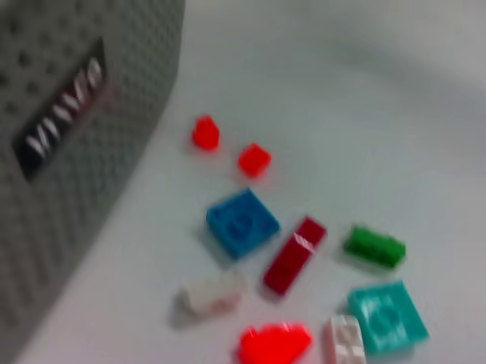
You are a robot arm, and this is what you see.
The blue block near (240, 221) stays where it is. Does the green block near (382, 249) need to be moved left or right to reach it?
Answer: left
Given a 4 cm finger opening, is the green block near (382, 249) too wide? Write 1 for yes and 0 for no.
Answer: 0
To end up at the small white block near (216, 296), should the green block near (382, 249) be nudged left or right?
Answer: left
with the small white block near (216, 296) as reference, is the blue block near (240, 221) up or down in the image
Answer: up
